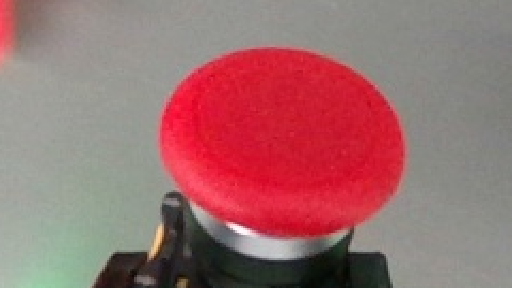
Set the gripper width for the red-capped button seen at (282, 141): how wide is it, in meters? 0.038 meters
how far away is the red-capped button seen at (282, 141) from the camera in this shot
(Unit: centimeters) 12.6 centimeters
